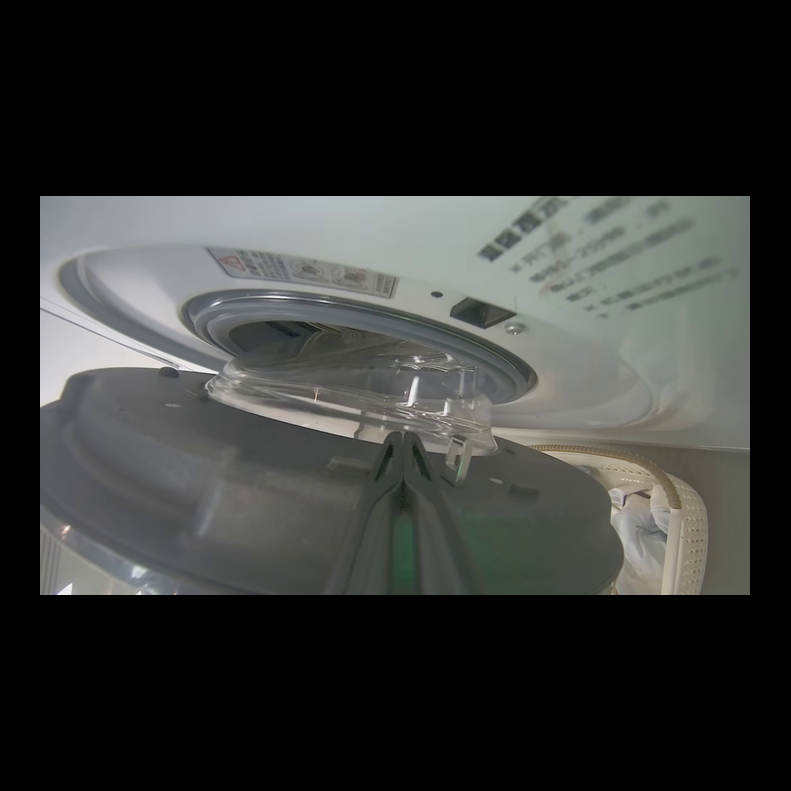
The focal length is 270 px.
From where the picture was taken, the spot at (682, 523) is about 27.5 centimetres away.
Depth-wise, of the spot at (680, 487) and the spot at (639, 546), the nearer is the spot at (680, 487).
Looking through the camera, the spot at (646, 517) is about 34.9 centimetres away.
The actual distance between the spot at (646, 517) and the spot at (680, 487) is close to 8.9 centimetres.
